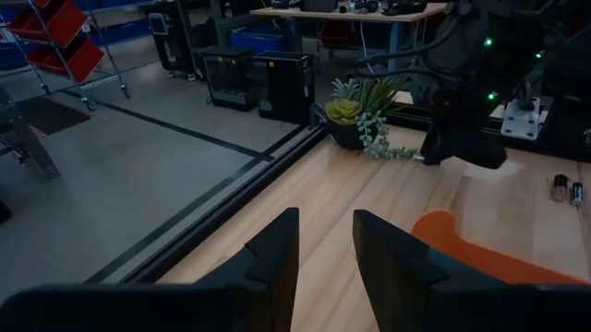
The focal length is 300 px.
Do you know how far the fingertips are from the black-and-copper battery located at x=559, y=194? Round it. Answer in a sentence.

The black-and-copper battery located at x=559, y=194 lies roughly 0.44 meters from the fingertips.

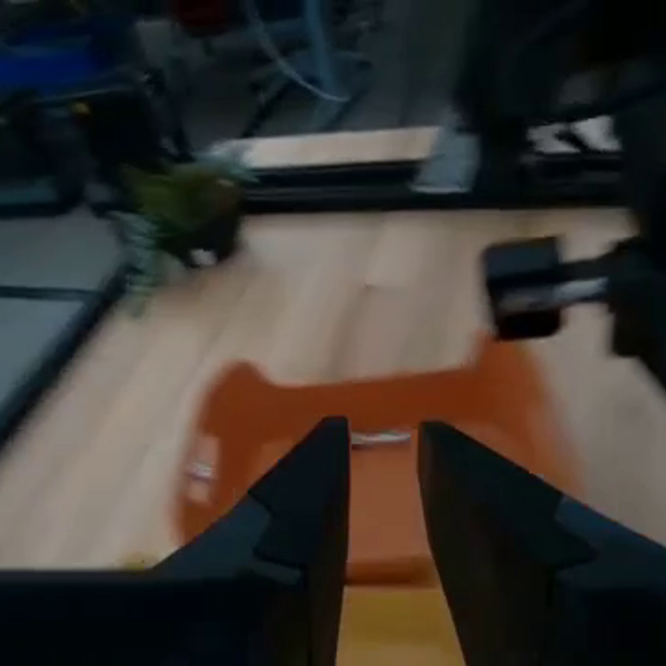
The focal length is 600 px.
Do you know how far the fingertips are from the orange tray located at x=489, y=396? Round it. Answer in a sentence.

The orange tray located at x=489, y=396 lies roughly 0.29 meters from the fingertips.

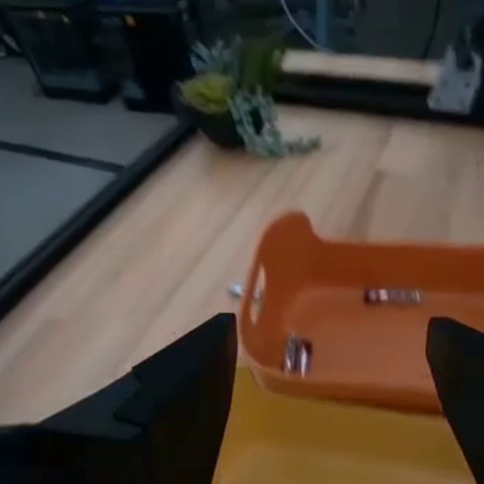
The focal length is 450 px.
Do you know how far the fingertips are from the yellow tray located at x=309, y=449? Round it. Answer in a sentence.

The yellow tray located at x=309, y=449 lies roughly 0.20 meters from the fingertips.

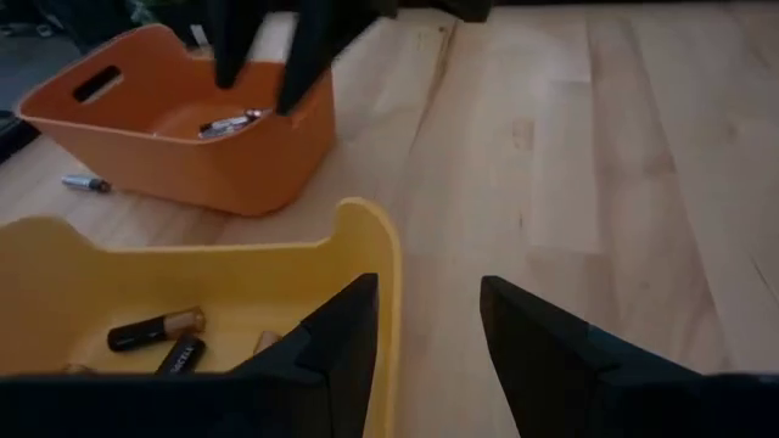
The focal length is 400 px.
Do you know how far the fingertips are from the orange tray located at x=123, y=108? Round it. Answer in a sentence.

The orange tray located at x=123, y=108 lies roughly 0.35 meters from the fingertips.

